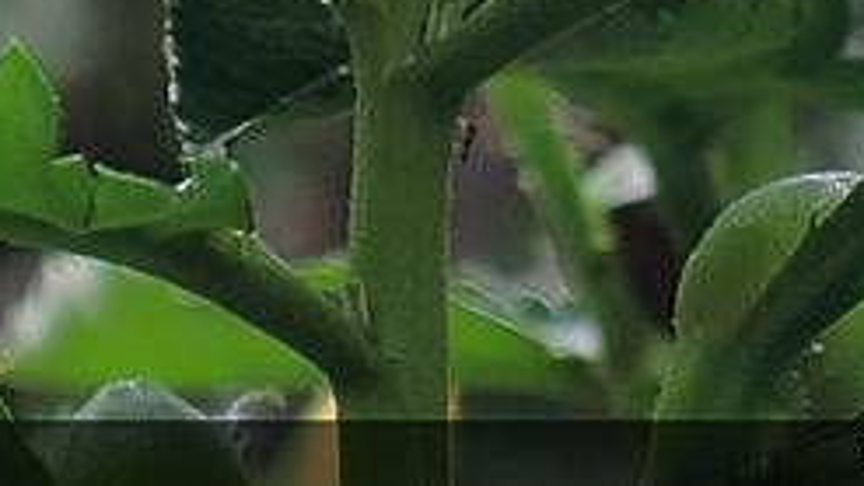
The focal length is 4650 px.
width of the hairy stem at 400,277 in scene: 0.5cm
